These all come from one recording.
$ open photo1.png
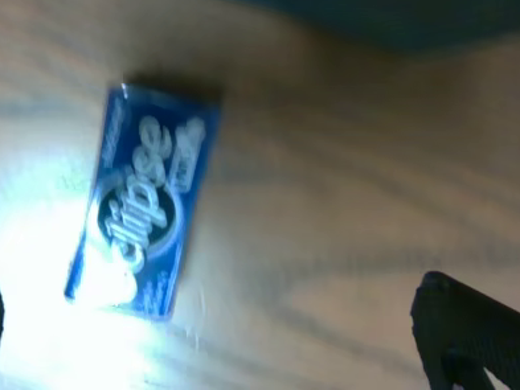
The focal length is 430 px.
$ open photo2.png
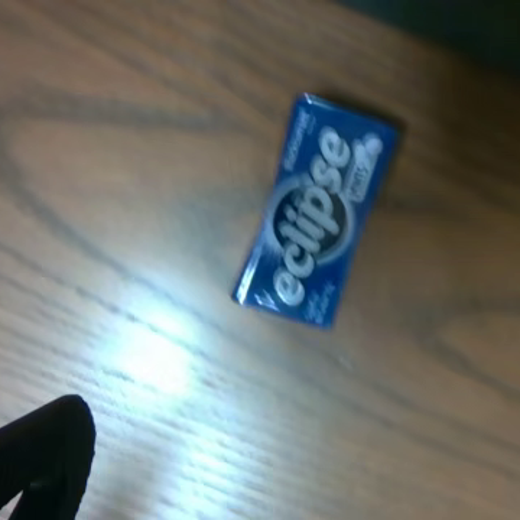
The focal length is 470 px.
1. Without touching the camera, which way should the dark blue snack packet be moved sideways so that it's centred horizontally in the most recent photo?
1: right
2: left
2
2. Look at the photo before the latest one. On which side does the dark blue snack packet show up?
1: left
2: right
1
